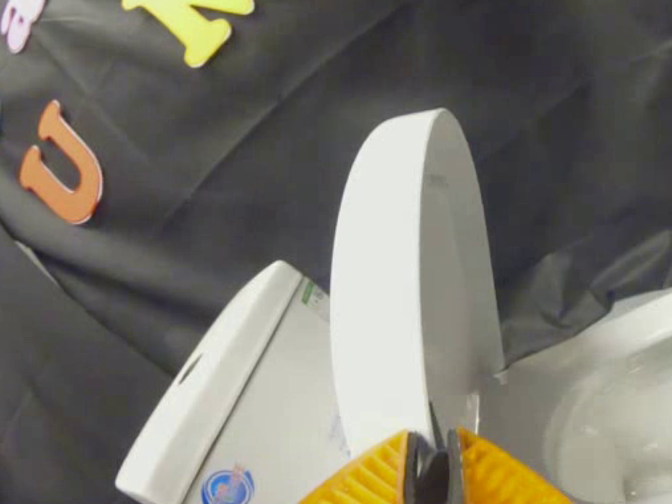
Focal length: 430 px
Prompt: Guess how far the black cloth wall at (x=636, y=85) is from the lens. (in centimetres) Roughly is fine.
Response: 68

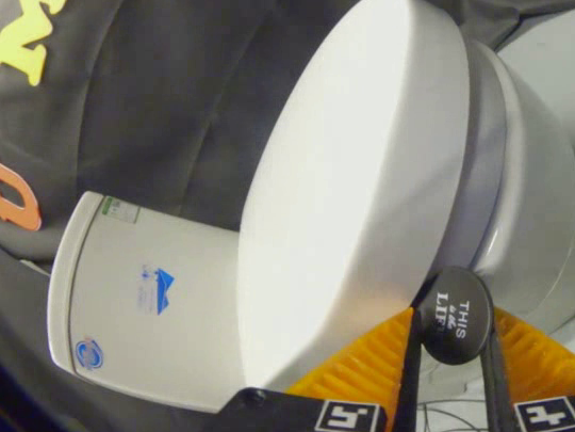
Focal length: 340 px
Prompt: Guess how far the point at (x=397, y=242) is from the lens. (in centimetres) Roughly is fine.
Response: 13

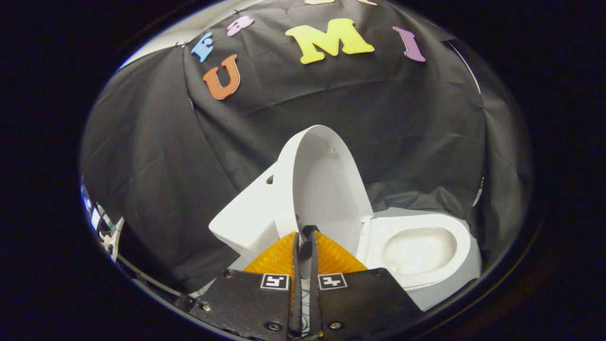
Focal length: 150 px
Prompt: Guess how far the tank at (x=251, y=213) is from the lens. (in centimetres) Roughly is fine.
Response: 22

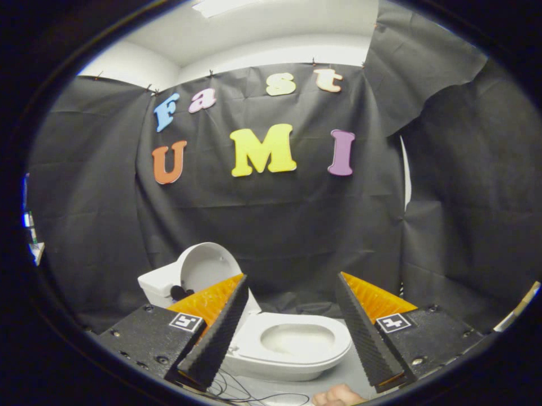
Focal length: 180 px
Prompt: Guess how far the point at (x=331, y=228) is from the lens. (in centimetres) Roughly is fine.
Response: 108

